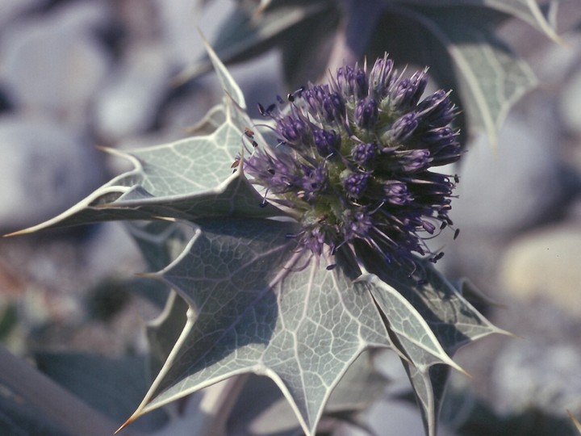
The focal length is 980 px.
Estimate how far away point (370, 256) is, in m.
0.12
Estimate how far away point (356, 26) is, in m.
0.15
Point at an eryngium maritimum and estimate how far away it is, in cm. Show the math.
Position in the image: (362, 161)
Opposite edges: (248, 160), (456, 160)
Size in pixels = 456 - 248 = 208 px
Physical size ≈ 2.5 cm
Distance = focal length * physical size / size in pixels = 980 * 2.5 / 208 = 11.8 cm
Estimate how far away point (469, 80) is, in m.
0.16
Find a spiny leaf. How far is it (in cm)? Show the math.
Position in the image: (179, 175)
Opposite edges: (12, 233), (259, 136)
Size in pixels = sqrt((259 - 12)^2 + (233 - 136)^2) = 265 px
Physical size ≈ 3.0 cm
Distance = focal length * physical size / size in pixels = 980 * 3.0 / 265 = 11.1 cm
